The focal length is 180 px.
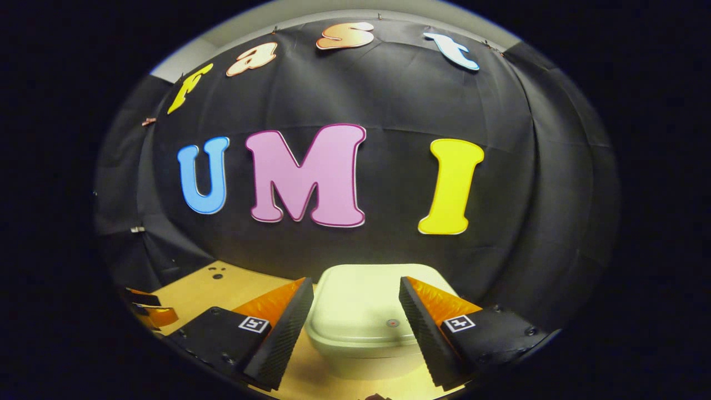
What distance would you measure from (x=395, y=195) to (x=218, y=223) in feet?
2.18

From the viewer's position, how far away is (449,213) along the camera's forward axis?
45.7cm

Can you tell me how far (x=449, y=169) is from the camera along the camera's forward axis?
1.372 ft

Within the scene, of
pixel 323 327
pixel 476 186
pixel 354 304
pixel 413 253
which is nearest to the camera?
pixel 323 327

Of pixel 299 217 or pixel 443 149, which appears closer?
pixel 443 149

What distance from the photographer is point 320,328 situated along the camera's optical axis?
6.02 inches

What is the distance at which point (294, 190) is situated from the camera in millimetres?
474

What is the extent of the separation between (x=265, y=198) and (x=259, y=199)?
24 mm

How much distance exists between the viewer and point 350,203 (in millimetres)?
475

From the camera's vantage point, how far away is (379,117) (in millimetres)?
400

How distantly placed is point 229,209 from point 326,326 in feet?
1.85

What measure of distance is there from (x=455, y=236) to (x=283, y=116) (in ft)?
2.11

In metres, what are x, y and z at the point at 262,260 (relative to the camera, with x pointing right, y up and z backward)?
(-0.371, -0.245, -0.611)

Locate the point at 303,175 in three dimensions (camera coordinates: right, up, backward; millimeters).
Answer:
(-140, 91, -459)

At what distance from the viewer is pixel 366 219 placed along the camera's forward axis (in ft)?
1.60

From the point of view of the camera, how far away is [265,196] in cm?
48.6

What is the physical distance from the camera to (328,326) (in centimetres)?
15.6

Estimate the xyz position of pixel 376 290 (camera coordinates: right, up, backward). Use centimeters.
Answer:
(3.1, -14.5, -24.0)

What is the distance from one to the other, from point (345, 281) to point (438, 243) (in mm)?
351

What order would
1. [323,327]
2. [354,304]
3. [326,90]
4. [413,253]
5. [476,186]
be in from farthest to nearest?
[413,253] → [476,186] → [326,90] → [354,304] → [323,327]

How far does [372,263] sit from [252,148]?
21.53 inches

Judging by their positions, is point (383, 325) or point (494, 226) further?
point (494, 226)

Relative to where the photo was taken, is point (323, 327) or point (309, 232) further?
point (309, 232)
